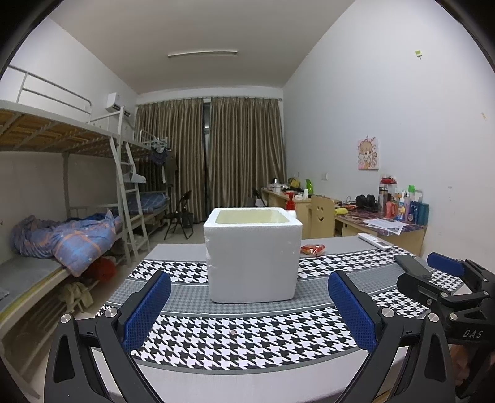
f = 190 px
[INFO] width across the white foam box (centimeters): 16.6
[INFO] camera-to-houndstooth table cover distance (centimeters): 25.4
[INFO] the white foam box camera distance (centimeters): 32.5
